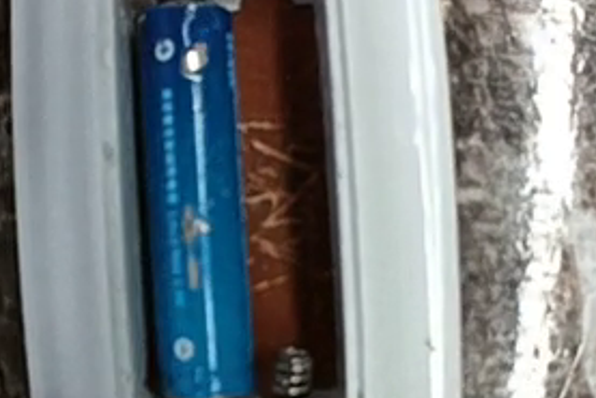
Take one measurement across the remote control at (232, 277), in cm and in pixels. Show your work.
Actual span ≈ 4.7 cm
Endpoints: (21, 288), (457, 267)
Span in the image = √((457 − 21)² + (288 − 267)²) = 437 px
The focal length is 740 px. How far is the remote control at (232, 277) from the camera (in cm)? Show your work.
Distance from the camera = focal length × actual span ÷ span in the image = 740 × 4.7 ÷ 437 = 8.0 cm
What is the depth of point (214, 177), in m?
0.075
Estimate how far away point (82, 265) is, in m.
0.075
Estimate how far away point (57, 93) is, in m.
0.075
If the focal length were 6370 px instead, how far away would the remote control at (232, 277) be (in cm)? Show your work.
Distance from the camera = focal length × actual span ÷ span in the image = 6370 × 4.7 ÷ 437 = 68.5 cm
